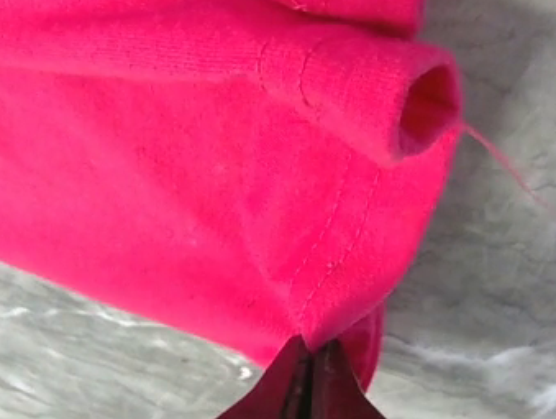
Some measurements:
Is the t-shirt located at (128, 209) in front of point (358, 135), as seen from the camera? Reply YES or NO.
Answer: NO
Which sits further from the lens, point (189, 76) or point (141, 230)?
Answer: point (141, 230)
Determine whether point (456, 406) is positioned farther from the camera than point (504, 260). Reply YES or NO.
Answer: YES
